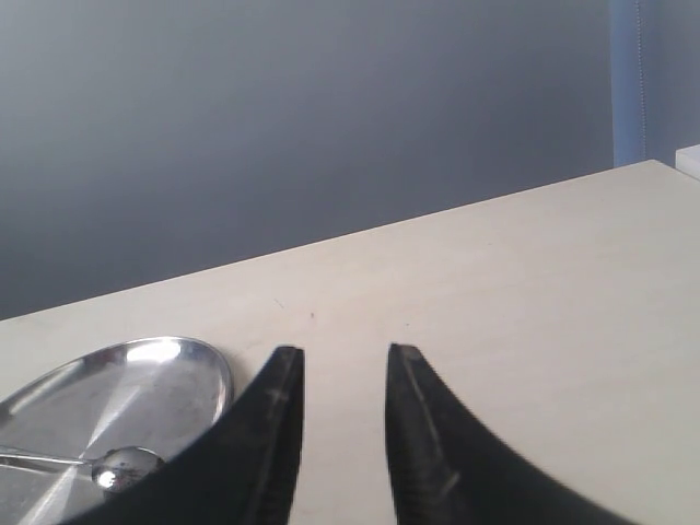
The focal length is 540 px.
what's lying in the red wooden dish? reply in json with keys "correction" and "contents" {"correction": "the dish isn't red wood, it's shiny silver metal", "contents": "a silver spoon-like utensil"}
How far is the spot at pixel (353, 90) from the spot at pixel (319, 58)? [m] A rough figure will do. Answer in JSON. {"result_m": 0.07}
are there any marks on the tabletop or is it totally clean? it's mostly plain, but there are a few small dark specks on it.
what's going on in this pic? a black two-fingered gripper is over a pale table, with a shiny metal dish and a spoon-like utensil at the lower left and a grey-blue surface behind.
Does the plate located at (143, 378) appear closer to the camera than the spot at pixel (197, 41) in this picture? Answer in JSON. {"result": true}
